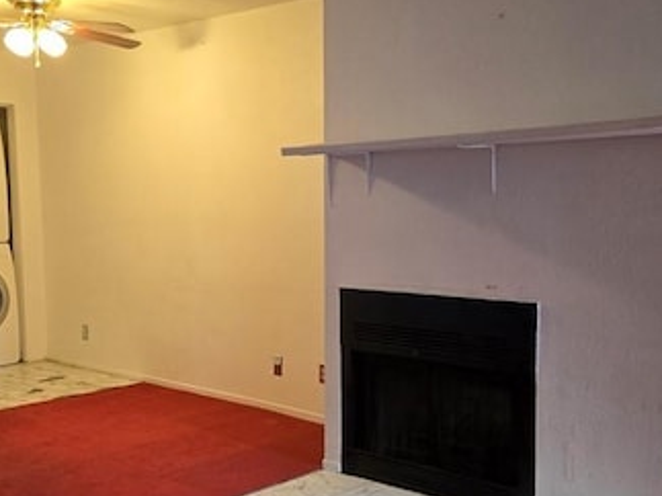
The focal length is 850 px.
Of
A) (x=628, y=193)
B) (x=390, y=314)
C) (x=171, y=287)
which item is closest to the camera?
(x=628, y=193)

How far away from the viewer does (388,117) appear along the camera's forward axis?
3.65 m

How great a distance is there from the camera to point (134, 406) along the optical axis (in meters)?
5.21

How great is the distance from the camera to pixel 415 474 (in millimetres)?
3624

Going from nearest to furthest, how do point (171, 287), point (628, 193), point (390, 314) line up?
point (628, 193) < point (390, 314) < point (171, 287)

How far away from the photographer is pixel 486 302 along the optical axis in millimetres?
3333

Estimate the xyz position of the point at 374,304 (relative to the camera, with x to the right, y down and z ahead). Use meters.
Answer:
(0.19, 0.25, 3.71)

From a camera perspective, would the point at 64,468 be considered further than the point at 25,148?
No

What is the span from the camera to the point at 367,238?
3738mm

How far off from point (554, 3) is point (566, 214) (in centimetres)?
77

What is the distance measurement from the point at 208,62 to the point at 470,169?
2.45 meters

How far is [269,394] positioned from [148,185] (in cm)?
170

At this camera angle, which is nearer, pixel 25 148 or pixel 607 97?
pixel 607 97

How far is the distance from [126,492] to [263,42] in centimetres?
263

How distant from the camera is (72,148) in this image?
634 centimetres

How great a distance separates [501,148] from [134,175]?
330 centimetres

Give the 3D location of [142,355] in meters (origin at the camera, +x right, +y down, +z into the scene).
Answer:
(-1.32, 0.76, 5.95)

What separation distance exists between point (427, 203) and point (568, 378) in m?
0.92

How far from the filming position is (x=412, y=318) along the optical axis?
3.56m

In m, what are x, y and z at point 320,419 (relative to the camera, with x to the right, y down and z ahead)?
(-0.06, 0.99, 4.84)

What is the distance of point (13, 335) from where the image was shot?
6.61m

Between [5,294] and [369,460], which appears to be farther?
[5,294]

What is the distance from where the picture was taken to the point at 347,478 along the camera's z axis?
383cm
